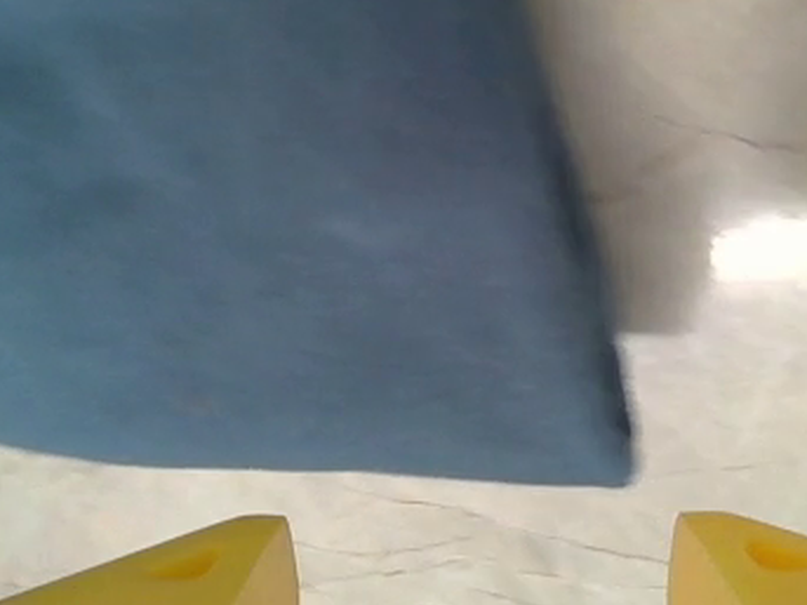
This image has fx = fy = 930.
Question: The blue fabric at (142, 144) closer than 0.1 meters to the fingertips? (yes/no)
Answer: Yes

